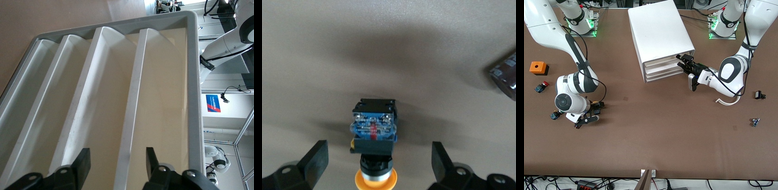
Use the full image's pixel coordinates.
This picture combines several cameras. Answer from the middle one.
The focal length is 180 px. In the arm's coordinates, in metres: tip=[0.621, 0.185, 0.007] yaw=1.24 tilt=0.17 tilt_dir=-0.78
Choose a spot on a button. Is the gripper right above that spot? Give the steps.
Button: pixel (373, 146)
Going straight down, the gripper lands at: (381, 145)
Error right in the image ≈ -0.004 m
Error up in the image ≈ 0.012 m
Image right, in the arm's axes = (cos(yaw), sin(yaw)) = (cos(1.24), sin(1.24)) = (0.325, 0.946)
Image up, in the arm's axes = (-sin(yaw), cos(yaw)) = (-0.946, 0.325)
Move = error right × image right + error up × image up = -0.004 × (0.325, 0.946) + 0.012 × (-0.946, 0.325) = (-0.013, 0.000) m
Target = tip + move = (0.621, 0.185) + (-0.013, 0.000) = (0.608, 0.185) m
Length of the move = √((-0.013)² + 0.000²) = 0.013 m
Lined up (within 0.02 m)? 0.013 < 0.02, so yes
